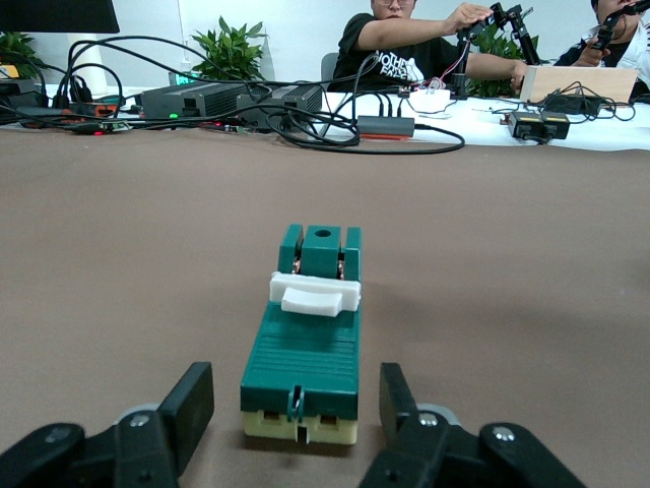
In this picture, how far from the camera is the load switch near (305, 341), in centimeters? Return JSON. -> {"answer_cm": 16.1}
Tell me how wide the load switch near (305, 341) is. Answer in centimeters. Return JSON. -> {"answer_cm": 4.2}
